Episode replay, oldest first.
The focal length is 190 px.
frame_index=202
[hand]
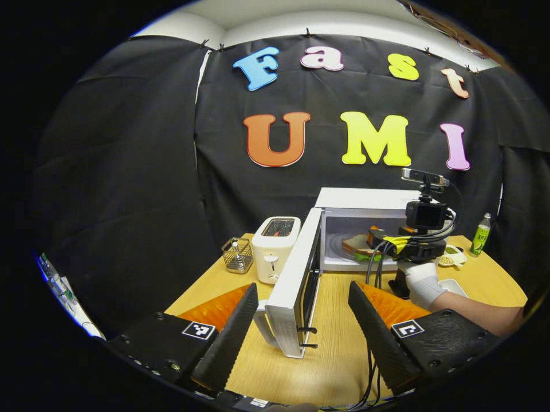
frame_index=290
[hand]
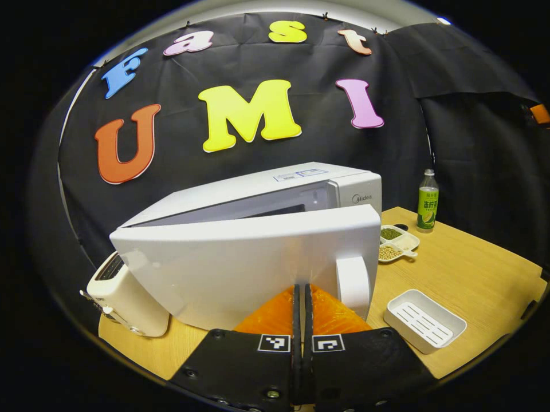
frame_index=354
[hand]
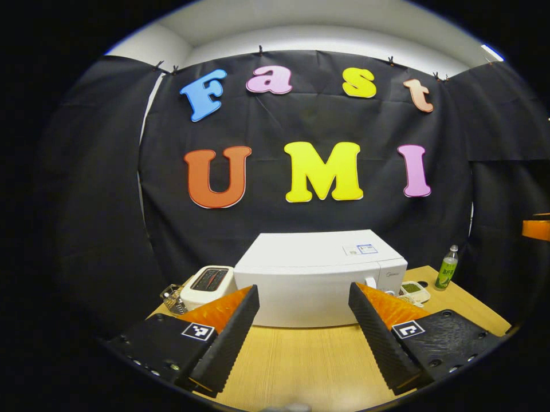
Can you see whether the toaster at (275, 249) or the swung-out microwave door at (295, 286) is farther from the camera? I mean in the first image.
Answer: toaster
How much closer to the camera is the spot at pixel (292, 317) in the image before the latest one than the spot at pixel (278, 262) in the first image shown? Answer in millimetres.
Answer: 356
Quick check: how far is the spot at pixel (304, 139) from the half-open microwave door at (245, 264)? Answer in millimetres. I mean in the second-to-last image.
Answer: 591
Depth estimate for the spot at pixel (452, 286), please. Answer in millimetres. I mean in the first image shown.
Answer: 269
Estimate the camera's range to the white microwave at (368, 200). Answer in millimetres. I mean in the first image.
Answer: 470
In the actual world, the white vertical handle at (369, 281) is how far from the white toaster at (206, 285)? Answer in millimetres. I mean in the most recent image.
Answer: 399
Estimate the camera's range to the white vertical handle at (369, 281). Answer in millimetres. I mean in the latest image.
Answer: 313
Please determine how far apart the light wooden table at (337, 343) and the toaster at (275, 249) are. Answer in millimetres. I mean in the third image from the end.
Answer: 292
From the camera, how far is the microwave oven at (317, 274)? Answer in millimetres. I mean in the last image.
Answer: 334
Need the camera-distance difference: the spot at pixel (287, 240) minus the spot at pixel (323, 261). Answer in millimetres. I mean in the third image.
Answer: 157
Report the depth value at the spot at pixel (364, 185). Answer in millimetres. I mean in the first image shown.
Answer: 747
